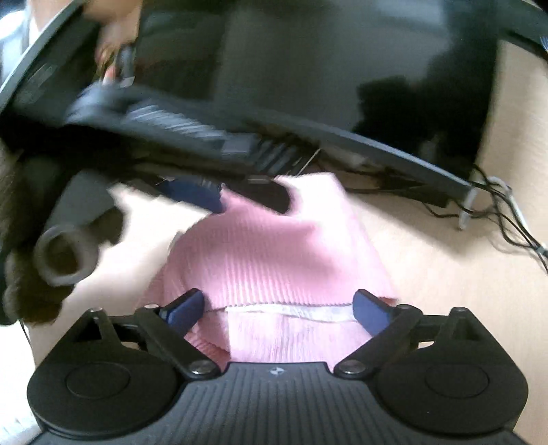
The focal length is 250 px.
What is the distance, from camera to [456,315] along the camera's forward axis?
74mm

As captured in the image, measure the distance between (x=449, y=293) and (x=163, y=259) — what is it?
0.958 feet

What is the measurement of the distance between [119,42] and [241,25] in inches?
44.91

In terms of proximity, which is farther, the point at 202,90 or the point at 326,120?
the point at 202,90

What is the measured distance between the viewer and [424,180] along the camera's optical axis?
8.20 inches

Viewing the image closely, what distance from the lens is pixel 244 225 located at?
0.569 ft

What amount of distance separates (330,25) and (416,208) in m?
0.269

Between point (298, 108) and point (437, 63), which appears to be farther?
point (298, 108)

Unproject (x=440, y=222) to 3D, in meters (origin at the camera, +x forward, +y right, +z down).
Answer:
(0.310, 0.227, -0.010)

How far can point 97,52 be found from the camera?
2.327 feet

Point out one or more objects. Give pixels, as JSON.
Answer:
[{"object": "fuzzy brown sleeve", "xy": [17, 281]}]

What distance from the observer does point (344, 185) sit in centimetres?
36.7

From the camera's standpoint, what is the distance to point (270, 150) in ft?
1.098

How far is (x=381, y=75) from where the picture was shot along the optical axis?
0.641 feet

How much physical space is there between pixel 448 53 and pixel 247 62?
247 mm

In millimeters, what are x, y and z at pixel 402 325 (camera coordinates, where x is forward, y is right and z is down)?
(75, 42, 32)

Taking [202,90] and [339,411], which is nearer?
[339,411]

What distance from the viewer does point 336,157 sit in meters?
0.385
